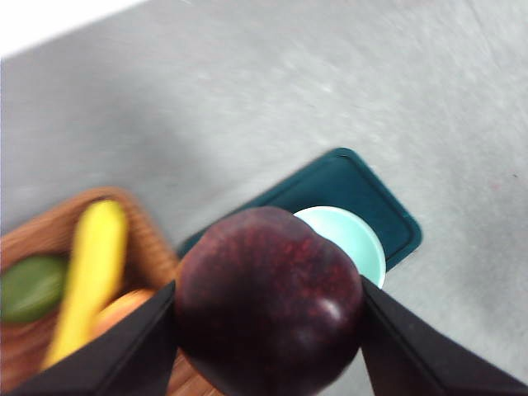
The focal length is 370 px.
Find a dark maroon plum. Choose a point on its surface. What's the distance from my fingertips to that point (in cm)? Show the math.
Where the fingertips would meet: pixel (273, 288), depth ≈ 12.3 cm
Dark maroon plum: pixel (270, 293), depth ≈ 9.0 cm
Forward = object depth − fingertip depth = 9.0 − 12.3 = -3.3 cm
Right of the fingertips ≈ -0.1 cm
Down from the fingertips ≈ -0.7 cm
Total distance = √(forward² + right² + down²) = √((-3.3)² + (-0.1)² + (-0.7)²) = 3.4 cm
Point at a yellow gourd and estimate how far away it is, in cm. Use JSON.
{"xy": [94, 275], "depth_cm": 35.7}
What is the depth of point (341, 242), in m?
0.437
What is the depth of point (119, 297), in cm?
37.6
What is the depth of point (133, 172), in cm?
46.7
